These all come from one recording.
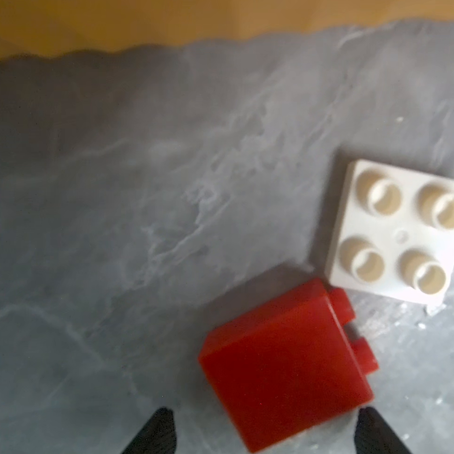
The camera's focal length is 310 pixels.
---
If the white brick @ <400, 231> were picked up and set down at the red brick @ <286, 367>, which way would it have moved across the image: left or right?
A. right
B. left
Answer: B
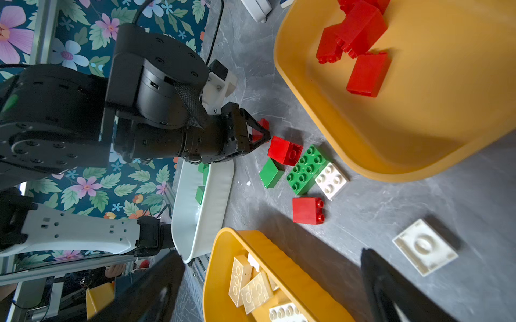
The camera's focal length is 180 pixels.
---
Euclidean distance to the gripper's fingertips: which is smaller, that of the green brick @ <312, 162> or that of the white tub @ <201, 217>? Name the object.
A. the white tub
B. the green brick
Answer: B
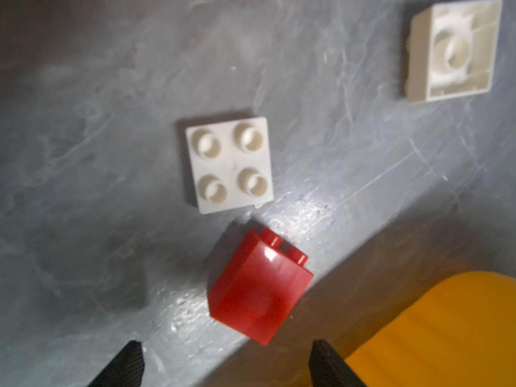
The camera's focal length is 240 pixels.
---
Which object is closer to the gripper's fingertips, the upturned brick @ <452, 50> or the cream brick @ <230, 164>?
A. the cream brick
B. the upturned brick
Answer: A
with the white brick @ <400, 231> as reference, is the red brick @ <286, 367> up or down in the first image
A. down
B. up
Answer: A
